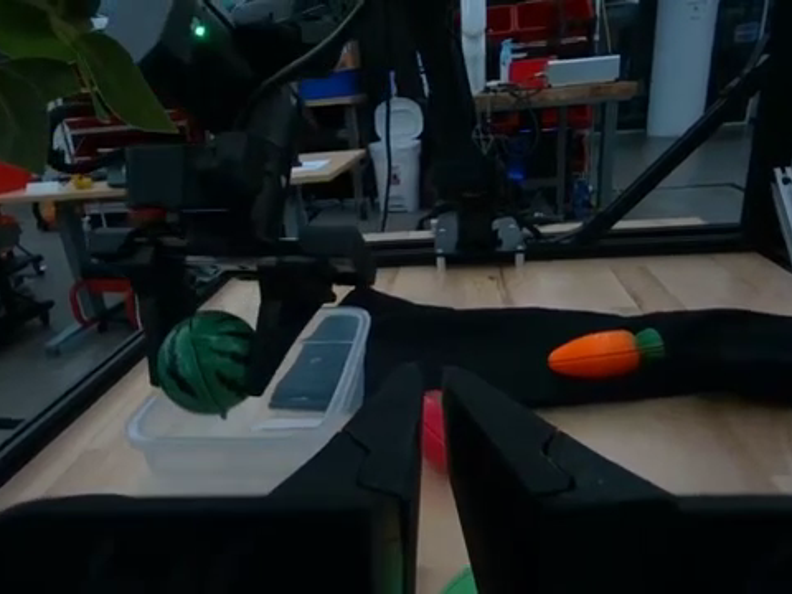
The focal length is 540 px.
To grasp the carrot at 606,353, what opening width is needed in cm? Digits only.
3.8
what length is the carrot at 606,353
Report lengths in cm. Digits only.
9.5
